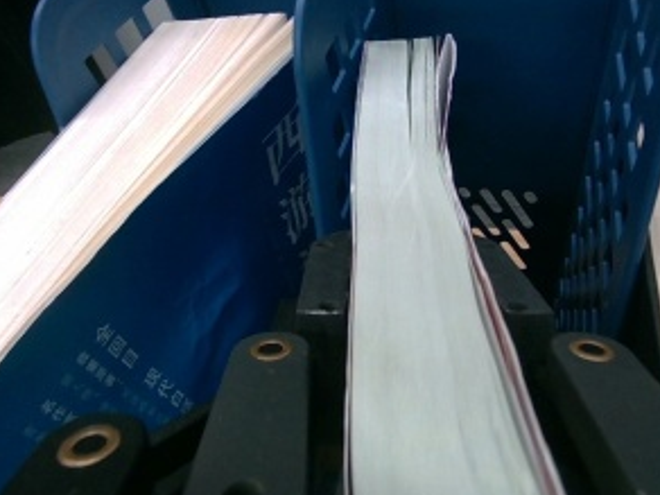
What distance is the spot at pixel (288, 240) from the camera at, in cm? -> about 19.5 cm
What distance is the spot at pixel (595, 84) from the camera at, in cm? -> about 18.1 cm
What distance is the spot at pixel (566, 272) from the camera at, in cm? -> about 22.5 cm
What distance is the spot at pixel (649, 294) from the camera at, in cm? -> about 11.3 cm
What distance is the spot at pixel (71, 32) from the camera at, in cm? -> about 15.3 cm
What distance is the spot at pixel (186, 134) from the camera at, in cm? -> about 13.7 cm
